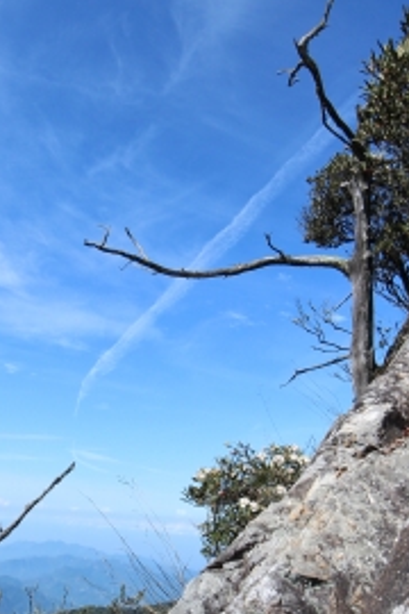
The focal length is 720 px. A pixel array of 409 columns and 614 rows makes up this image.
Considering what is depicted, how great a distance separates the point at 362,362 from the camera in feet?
30.0

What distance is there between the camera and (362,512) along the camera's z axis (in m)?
4.21

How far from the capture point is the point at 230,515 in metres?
13.6

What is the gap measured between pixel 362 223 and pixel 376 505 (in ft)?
19.7

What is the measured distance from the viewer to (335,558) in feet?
12.9

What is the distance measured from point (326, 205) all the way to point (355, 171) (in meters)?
4.56

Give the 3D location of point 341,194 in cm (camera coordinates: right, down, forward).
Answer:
(267, -218, 1459)

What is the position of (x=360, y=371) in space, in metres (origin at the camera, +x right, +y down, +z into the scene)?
(1.92, 0.83, 9.14)

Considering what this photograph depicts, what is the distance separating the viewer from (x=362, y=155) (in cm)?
1004

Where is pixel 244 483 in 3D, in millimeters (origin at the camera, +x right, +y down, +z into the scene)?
(743, 3417, 13753)

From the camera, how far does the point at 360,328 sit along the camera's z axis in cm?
924

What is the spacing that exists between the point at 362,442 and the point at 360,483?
0.46m

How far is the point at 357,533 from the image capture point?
406cm

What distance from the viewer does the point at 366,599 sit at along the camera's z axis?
359 cm

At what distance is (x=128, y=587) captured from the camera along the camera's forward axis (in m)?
13.7
